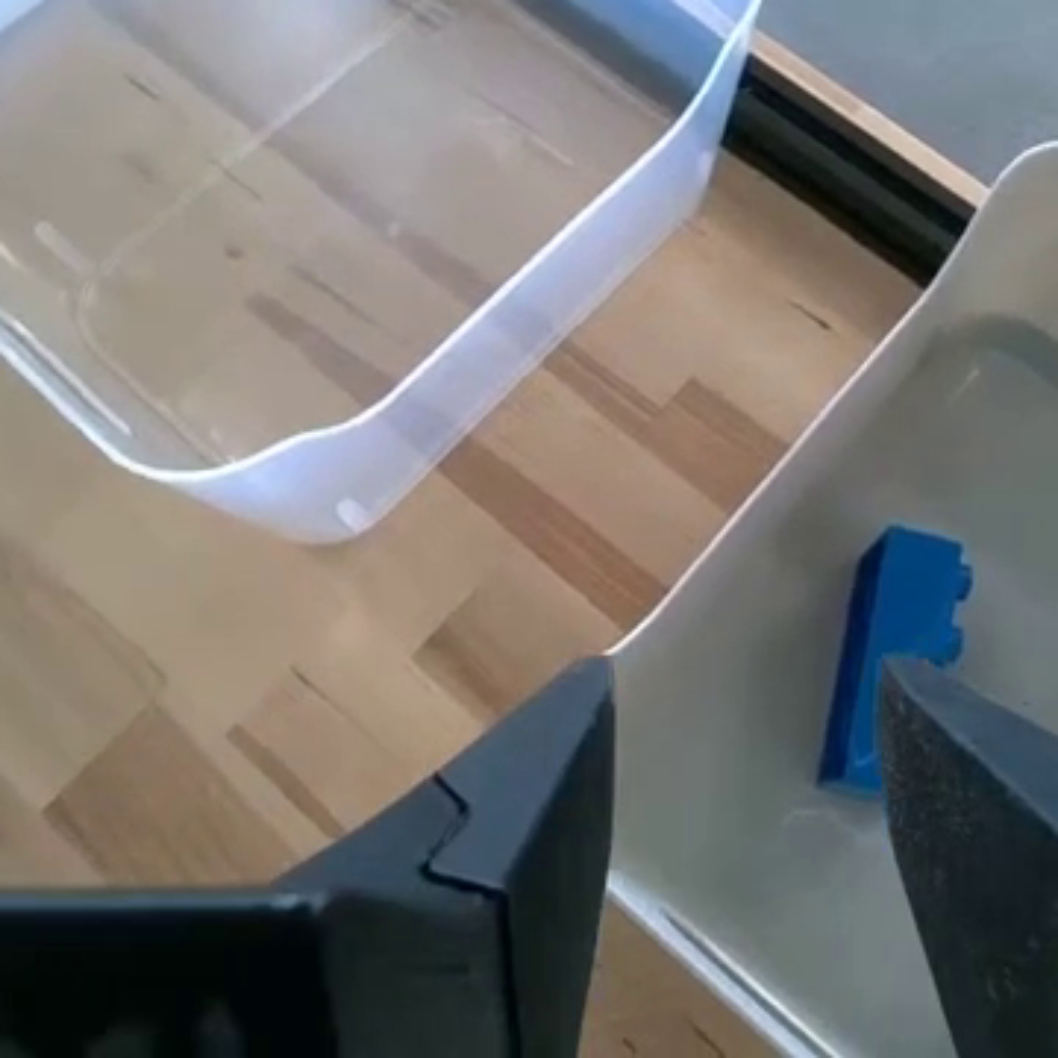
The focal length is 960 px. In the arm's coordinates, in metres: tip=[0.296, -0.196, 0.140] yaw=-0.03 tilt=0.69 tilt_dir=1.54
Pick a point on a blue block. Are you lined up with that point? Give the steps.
Blue block: pixel (912, 571)
Going straight down, the gripper lands at: (705, 790)
Gap right in the image ≈ 0.051 m
Gap up in the image ≈ 0.050 m
Image right, in the arm's axes = (cos(yaw), sin(yaw)) = (cos(-0.03), sin(-0.03)) = (1.000, -0.030)
Image up, in the arm's axes = (-sin(yaw), cos(yaw)) = (0.030, 1.000)
Move = gap right × image right + gap up × image up = 0.051 × (1.000, -0.030) + 0.050 × (0.030, 1.000) = (0.052, 0.048) m
Goal = tip + move = (0.296, -0.196) + (0.052, 0.048) = (0.348, -0.148) m
Length of the move = √(0.052² + 0.048²) = 0.071 m
Lined up (within 0.02 m)? 0.071 ≥ 0.02, so no
